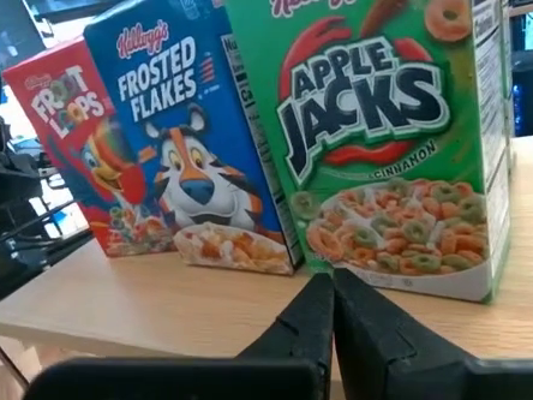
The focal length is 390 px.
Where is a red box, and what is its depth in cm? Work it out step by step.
Location: (55, 83)
Endpoints: (42, 53), (158, 251)
Apparent size = √((158 - 42)² + (251 - 53)²) = 229 px
Actual size ≈ 12.0 cm
Distance = focal length × actual size / apparent size = 390 × 12.0 / 229 = 20.4 cm
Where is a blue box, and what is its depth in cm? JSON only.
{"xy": [160, 41], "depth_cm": 14.6}
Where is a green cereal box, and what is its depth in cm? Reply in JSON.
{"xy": [373, 71], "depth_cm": 10.9}
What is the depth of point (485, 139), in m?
0.109
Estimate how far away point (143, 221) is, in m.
0.228
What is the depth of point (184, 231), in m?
0.197
